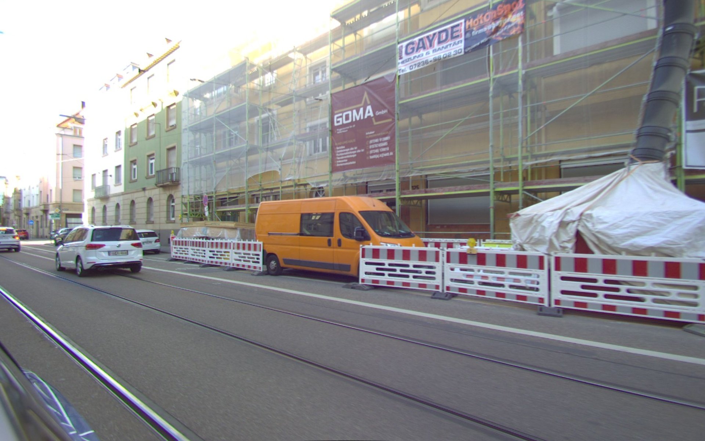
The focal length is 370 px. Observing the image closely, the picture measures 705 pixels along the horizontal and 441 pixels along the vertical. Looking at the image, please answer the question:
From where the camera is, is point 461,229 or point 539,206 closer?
point 539,206

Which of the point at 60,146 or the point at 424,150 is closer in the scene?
the point at 424,150

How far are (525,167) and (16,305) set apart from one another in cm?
1287

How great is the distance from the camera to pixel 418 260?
8376 mm

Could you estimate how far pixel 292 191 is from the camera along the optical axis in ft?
59.9

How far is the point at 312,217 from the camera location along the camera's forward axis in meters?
11.2

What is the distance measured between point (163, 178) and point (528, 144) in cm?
2604

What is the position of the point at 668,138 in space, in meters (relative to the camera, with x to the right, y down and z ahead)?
(5.95, -1.45, 6.77)

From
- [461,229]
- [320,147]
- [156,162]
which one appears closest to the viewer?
[461,229]

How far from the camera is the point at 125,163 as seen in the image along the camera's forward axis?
33.9m

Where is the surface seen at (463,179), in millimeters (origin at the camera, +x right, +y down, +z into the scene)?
(3989, -1328, 12551)

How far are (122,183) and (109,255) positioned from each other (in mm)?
27572

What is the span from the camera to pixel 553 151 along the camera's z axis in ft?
32.5

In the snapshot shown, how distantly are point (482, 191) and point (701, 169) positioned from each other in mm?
4390

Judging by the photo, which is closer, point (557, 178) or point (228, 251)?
point (557, 178)

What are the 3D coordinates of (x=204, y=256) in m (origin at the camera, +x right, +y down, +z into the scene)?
(-5.93, 1.50, 15.28)

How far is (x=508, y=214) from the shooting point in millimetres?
11430

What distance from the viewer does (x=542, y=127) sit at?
9.12 m

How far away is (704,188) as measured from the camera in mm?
8588

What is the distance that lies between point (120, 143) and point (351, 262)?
115 ft

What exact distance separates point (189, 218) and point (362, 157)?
14.0m

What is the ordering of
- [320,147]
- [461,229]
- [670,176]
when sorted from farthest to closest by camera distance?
1. [320,147]
2. [461,229]
3. [670,176]

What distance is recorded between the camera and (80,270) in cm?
1145
